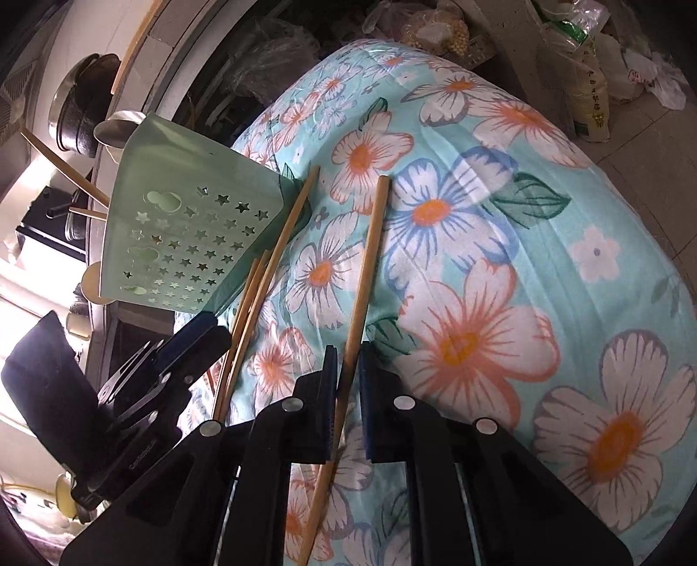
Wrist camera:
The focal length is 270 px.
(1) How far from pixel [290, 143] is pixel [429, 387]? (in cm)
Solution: 23.5
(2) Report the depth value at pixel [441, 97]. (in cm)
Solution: 11.6
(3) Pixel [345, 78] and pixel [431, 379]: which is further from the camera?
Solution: pixel [345, 78]
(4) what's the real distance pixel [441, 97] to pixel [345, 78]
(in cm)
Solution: 14.0
